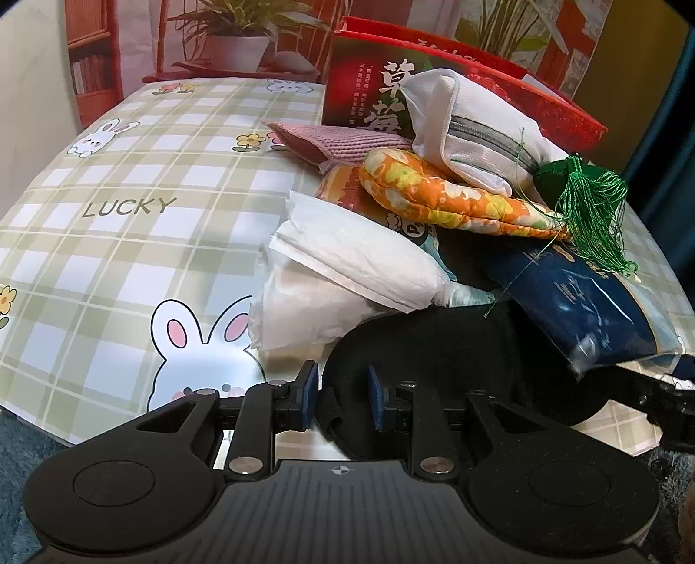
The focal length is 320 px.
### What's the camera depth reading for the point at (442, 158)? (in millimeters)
about 165 millimeters

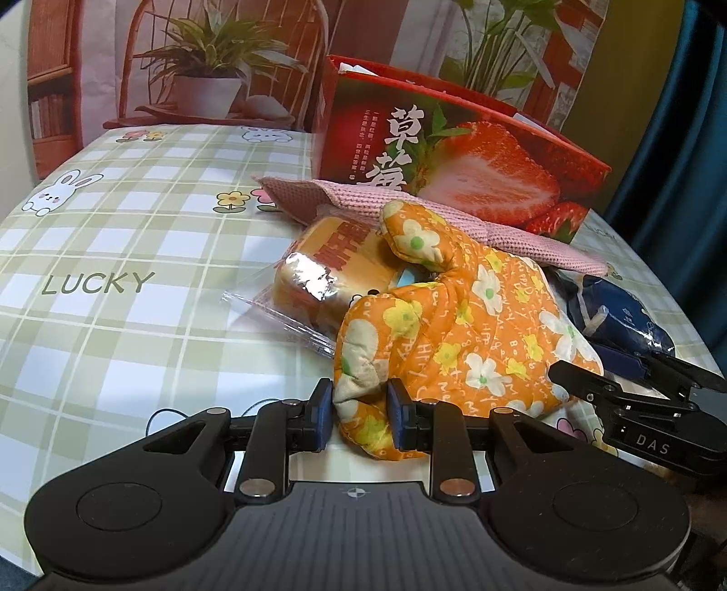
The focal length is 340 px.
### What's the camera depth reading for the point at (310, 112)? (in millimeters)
about 549 millimeters

